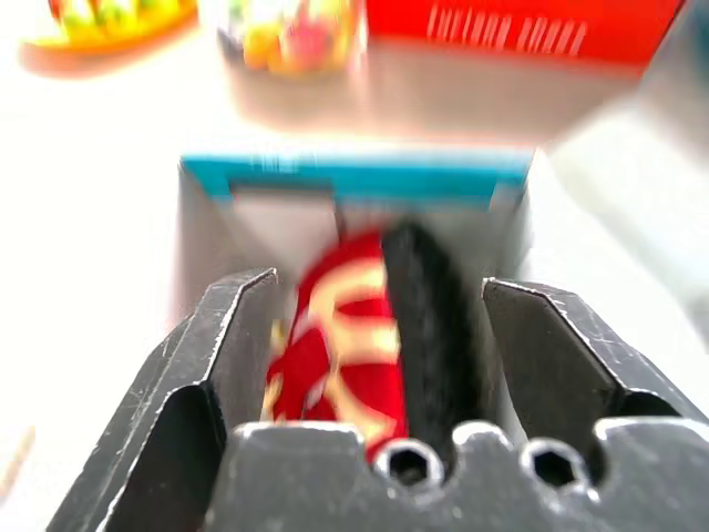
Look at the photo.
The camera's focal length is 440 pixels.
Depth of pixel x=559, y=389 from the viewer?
7.0 centimeters
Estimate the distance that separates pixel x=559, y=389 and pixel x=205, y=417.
5.5 centimeters
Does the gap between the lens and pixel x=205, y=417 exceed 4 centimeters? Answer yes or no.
yes
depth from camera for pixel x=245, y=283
8.1 centimeters
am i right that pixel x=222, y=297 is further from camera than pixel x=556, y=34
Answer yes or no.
no
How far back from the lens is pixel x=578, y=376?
6.6 centimeters
